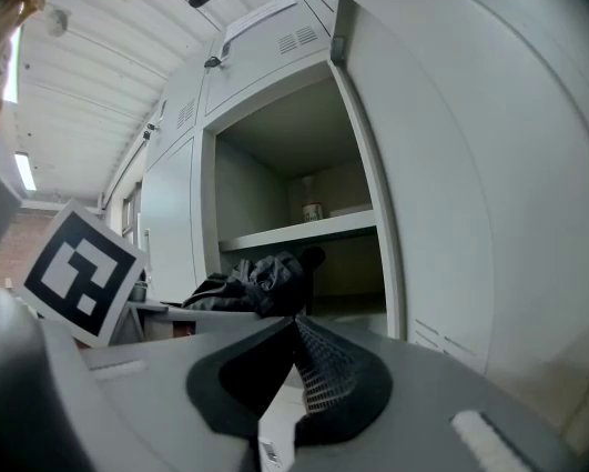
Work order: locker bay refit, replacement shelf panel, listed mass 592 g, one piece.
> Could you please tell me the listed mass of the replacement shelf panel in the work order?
The listed mass of the replacement shelf panel is 592 g.
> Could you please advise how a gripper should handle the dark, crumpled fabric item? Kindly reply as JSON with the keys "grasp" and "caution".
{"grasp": "Close gently on a thick gathered fold and lift slowly", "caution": "Avoid snagging the loose fabric on nearby edges"}
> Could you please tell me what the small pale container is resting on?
The locker's shelf
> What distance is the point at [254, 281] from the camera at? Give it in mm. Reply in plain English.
Looking through the camera, the point at [254, 281] is about 189mm away.
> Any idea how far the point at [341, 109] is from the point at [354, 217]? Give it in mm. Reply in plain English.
The straight-line distance between the point at [341, 109] and the point at [354, 217] is 233mm.
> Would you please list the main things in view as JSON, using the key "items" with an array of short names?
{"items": ["grey lockers", "open locker door", "shelf", "small pale container", "dark crumpled fabric item", "black and white square marker", "gripper fingers", "ceiling light", "brick wall"]}
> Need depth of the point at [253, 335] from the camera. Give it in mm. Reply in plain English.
Looking through the camera, the point at [253, 335] is about 77mm away.
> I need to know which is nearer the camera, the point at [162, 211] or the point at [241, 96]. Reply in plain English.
Comparing the point at [162, 211] and the point at [241, 96], the smaller distance from the camera belongs to the point at [241, 96].
